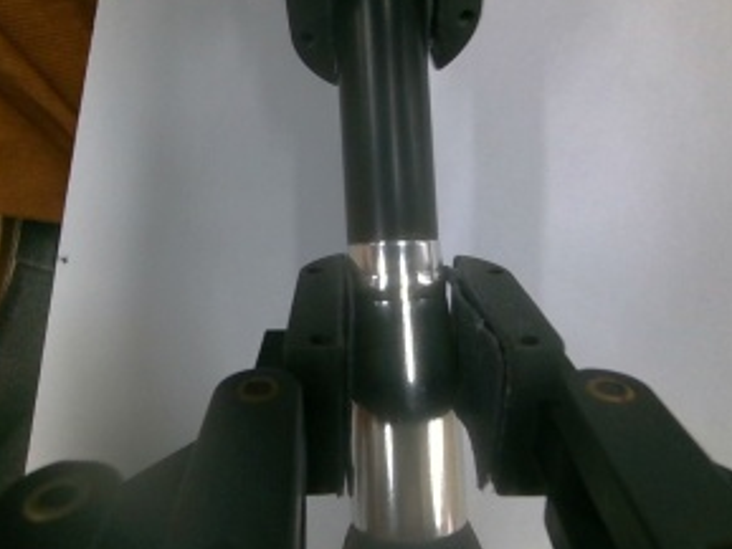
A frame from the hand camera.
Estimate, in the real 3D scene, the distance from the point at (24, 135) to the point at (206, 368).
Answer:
Roughly 125mm.
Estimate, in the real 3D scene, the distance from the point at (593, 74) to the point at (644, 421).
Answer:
Roughly 126mm.
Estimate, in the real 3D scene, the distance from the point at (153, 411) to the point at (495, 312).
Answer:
Roughly 115mm.
